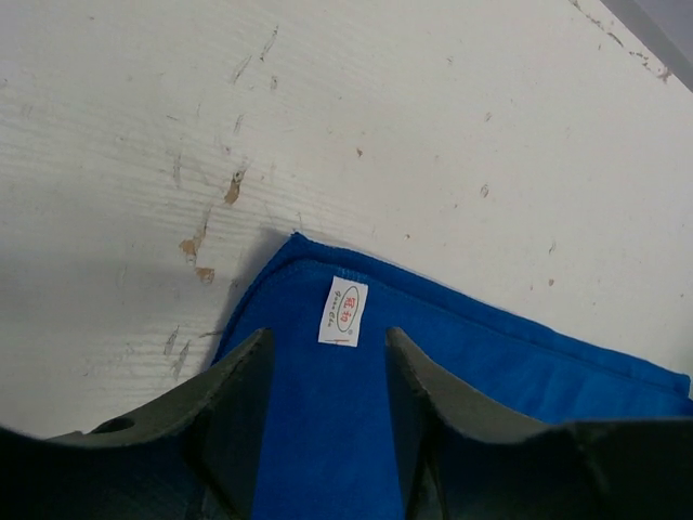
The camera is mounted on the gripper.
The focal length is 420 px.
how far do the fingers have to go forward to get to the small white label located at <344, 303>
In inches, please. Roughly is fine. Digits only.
2
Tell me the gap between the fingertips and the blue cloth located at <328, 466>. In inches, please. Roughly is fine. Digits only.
5
